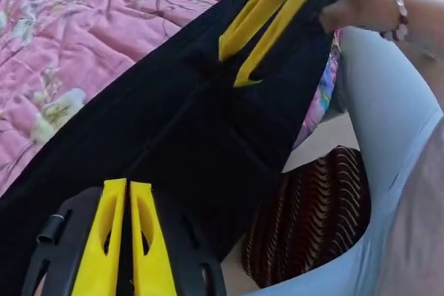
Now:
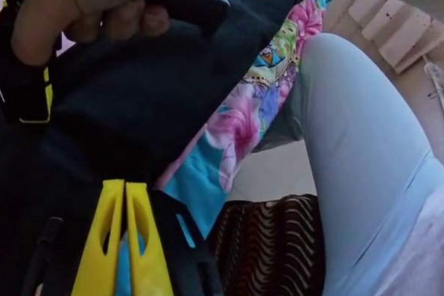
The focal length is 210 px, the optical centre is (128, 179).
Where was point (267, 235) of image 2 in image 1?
[323, 180]
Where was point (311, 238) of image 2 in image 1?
[357, 177]
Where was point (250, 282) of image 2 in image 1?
[312, 222]
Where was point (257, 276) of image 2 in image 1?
[317, 215]
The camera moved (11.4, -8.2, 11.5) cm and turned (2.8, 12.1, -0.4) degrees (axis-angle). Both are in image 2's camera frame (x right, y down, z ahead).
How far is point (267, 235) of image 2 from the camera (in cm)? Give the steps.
Match in image 1: (323, 180)
Lens distortion: too large to triangulate
Depth ≈ 34.3 cm
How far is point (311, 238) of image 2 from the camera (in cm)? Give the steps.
Match in image 1: (357, 177)
Lens distortion: too large to triangulate
Depth ≈ 25.7 cm
